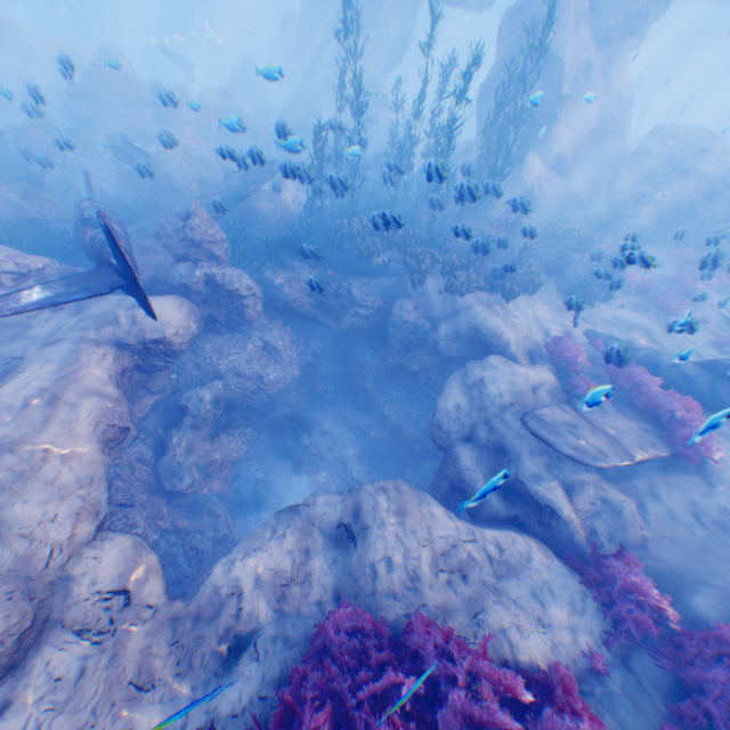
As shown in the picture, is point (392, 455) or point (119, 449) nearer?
point (119, 449)

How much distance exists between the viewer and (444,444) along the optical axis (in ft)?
31.6

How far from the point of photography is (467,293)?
40.4ft

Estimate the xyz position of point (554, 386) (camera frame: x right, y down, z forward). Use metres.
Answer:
(5.10, 0.57, 9.80)

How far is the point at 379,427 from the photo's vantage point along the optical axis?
13.9 metres

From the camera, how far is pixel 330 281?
13.1 meters

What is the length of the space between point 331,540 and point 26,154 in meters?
16.0

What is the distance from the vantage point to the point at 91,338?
7.91m

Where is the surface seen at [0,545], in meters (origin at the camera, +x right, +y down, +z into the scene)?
(-4.94, 2.45, 4.95)

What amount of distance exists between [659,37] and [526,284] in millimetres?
56733

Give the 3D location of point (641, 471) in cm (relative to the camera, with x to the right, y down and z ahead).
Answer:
(629, 242, 830)

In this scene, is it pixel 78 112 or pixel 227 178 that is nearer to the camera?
pixel 227 178

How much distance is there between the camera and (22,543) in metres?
5.07

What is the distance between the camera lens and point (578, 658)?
18.1ft

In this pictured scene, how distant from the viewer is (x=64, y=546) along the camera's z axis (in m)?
5.27

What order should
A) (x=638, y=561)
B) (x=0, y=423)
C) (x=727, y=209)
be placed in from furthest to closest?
(x=727, y=209)
(x=638, y=561)
(x=0, y=423)

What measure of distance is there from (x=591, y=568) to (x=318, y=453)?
980cm

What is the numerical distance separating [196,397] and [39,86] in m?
28.8

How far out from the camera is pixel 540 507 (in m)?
7.71

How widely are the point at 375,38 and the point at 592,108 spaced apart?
57.1 feet

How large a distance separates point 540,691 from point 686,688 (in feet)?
6.79

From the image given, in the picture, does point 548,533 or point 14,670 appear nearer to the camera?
point 14,670

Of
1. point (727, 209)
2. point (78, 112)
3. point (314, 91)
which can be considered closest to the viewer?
point (727, 209)
